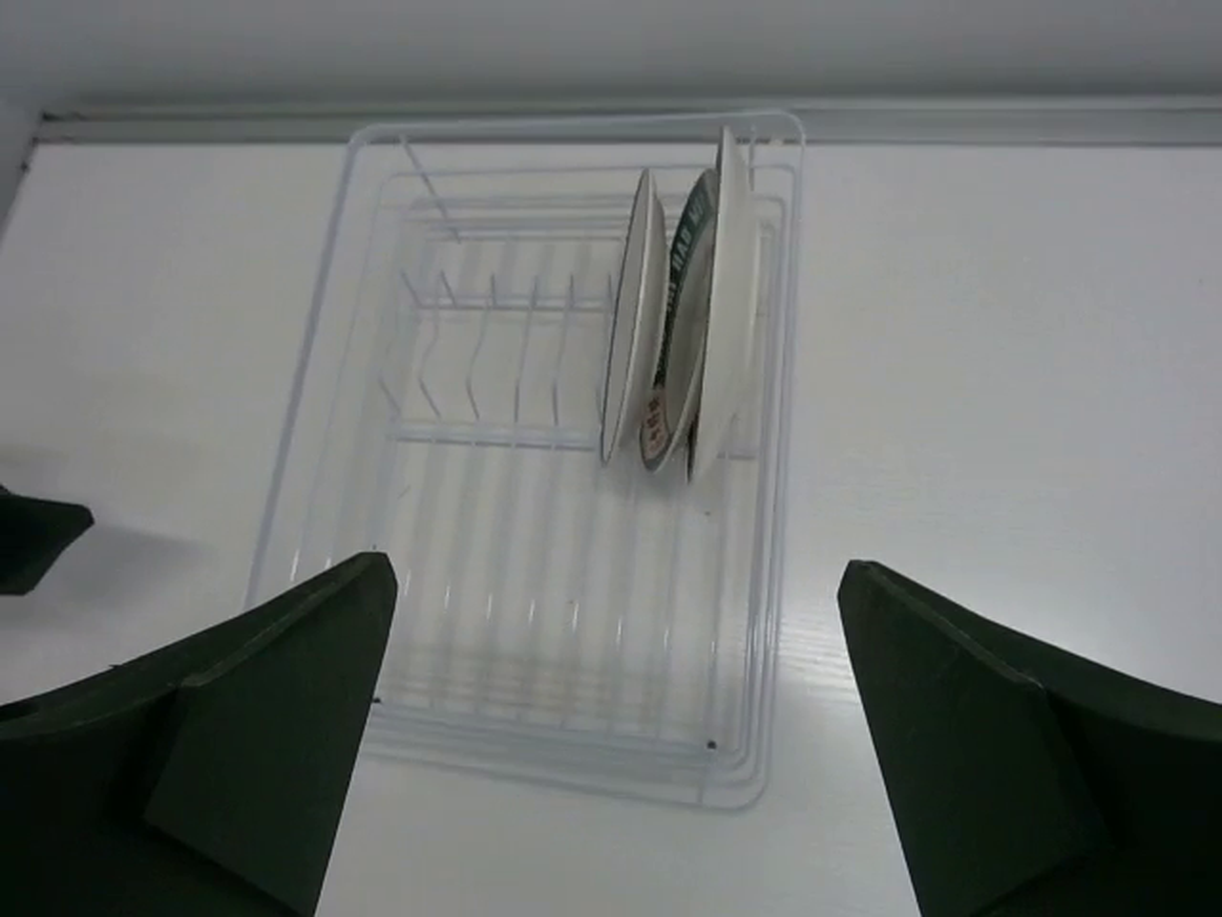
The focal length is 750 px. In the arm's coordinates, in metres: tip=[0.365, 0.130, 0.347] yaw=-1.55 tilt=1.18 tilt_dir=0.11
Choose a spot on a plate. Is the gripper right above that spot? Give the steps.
Plate: at (642, 329)
Where the gripper would land: (726, 671)
Error right in the image ≈ -0.031 m
Error up in the image ≈ 0.180 m
Image right, in the arm's axes = (cos(yaw), sin(yaw)) = (cos(-1.55), sin(-1.55)) = (0.021, -1.000)
Image up, in the arm's axes = (-sin(yaw), cos(yaw)) = (1.000, 0.021)
Move = error right · image right + error up · image up = -0.031 · (0.021, -1.000) + 0.180 · (1.000, 0.021) = (0.179, 0.035) m
Goal = tip + move = (0.365, 0.130) + (0.179, 0.035) = (0.544, 0.165) m
Distance to move = √(0.179² + 0.035²) = 0.182 m
Lined up (within 0.02 m)? 0.182 ≥ 0.02, so no
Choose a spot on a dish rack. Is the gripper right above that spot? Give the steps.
Dish rack: at (587, 616)
Where the gripper would land: (726, 671)
Error right in the image ≈ -0.092 m
Error up in the image ≈ 0.038 m
Image right, in the arm's axes = (cos(yaw), sin(yaw)) = (cos(-1.55), sin(-1.55)) = (0.021, -1.000)
Image up, in the arm's axes = (-sin(yaw), cos(yaw)) = (1.000, 0.021)
Move = error right · image right + error up · image up = -0.092 · (0.021, -1.000) + 0.038 · (1.000, 0.021) = (0.036, 0.093) m
Goal = tip + move = (0.365, 0.130) + (0.036, 0.093) = (0.401, 0.223) m
Distance to move = √(0.036² + 0.093²) = 0.100 m
Lined up (within 0.02 m)? 0.100 ≥ 0.02, so no
